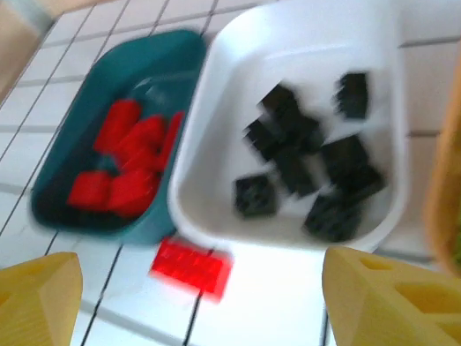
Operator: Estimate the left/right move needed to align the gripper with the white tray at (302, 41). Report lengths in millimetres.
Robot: Just about 113 millimetres to the right.
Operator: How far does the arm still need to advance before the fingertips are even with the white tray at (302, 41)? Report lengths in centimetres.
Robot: I'd say 30.3 centimetres.
